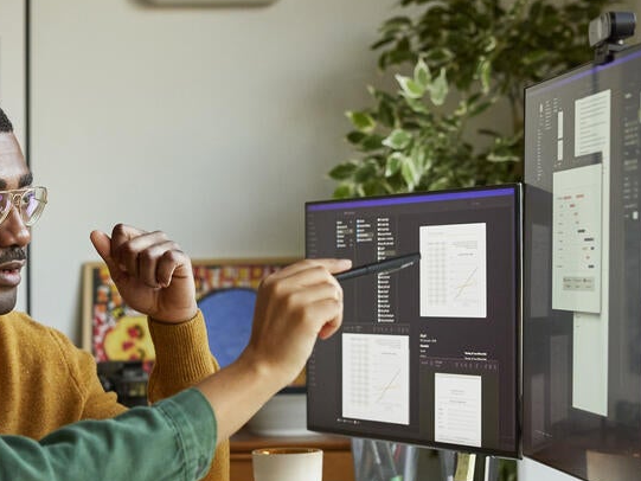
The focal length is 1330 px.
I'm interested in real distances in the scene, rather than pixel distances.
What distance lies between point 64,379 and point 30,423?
0.10 metres

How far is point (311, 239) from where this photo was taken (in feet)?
5.83

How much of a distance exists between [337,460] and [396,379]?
1366 mm

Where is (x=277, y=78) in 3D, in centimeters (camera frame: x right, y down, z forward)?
(-11, -42, 350)

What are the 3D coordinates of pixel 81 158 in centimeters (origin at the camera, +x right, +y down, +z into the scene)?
(-63, -22, 350)

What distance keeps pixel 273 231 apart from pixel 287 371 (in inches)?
92.2

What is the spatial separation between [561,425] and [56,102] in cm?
241

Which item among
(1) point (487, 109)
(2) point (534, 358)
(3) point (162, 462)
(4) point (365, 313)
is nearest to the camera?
(3) point (162, 462)

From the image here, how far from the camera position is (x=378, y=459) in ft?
6.31

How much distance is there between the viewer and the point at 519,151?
3.07m

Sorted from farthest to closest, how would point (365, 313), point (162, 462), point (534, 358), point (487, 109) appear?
point (487, 109)
point (365, 313)
point (534, 358)
point (162, 462)

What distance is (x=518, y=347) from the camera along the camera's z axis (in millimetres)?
1492

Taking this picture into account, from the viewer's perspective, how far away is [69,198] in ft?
11.5

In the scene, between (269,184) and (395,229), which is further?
(269,184)

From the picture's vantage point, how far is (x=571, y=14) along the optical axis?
3212 millimetres

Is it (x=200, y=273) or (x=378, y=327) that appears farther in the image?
(x=200, y=273)

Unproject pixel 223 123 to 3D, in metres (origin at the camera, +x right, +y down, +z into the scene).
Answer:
(-0.26, -0.31, 3.51)

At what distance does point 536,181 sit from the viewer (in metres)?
1.43

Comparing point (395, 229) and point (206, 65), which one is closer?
point (395, 229)

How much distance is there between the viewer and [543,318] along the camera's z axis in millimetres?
1396

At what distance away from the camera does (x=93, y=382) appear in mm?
1911

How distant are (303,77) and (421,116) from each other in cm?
46

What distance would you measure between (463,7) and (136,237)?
1.77 meters
